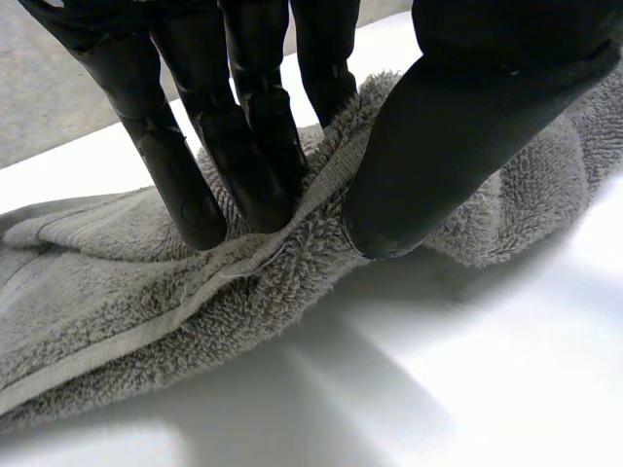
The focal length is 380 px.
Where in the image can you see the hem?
(199,298)

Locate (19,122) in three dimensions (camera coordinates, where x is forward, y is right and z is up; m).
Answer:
(0.591, -0.457, 0.179)

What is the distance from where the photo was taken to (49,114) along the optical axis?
60.9 cm

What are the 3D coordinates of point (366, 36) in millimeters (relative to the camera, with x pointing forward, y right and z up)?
(760, 108, 401)

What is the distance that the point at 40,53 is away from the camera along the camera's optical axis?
575 millimetres

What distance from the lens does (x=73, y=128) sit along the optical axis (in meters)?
0.635

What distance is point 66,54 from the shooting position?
594 millimetres

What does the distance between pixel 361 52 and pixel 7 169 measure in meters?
0.600

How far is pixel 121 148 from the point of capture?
0.538 meters

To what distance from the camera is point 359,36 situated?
2.564 feet

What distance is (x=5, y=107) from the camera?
1.888 ft

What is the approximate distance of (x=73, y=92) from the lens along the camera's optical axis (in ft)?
2.024

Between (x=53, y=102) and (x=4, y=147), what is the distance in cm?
10.1
